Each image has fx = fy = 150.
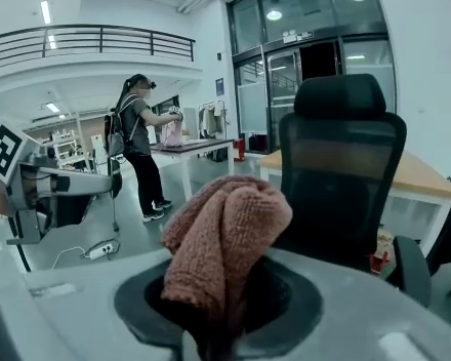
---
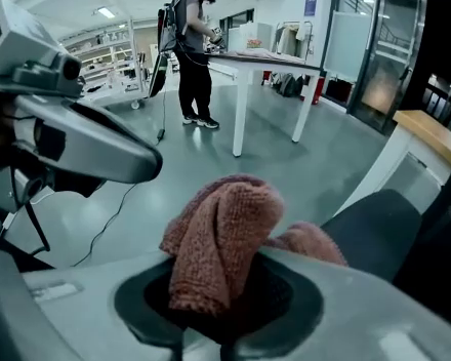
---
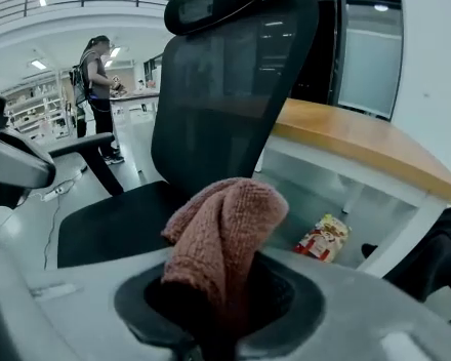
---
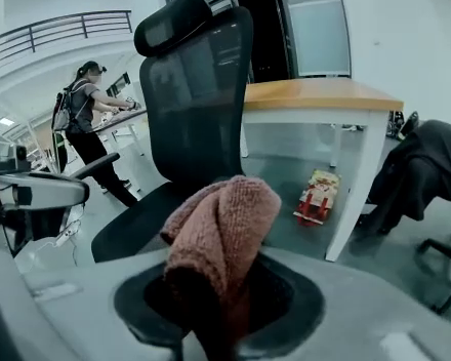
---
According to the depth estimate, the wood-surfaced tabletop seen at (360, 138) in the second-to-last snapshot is 0.23 m from the camera.
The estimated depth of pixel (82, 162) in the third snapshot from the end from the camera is 0.07 m.
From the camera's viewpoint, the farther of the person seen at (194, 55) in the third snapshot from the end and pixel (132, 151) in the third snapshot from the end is the person seen at (194, 55) in the third snapshot from the end.
